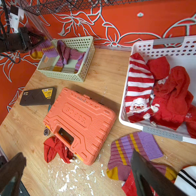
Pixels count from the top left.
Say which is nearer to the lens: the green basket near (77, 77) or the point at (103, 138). I'd say the point at (103, 138).
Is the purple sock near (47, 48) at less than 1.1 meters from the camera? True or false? True
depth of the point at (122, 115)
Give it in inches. It's roughly 14.1 inches from the lens.
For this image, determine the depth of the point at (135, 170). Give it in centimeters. Estimated at 10.1 centimeters.
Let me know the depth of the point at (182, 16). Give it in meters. Looks like 0.386 meters.
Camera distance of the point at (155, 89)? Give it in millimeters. The point at (155, 89) sits about 370 millimeters away.
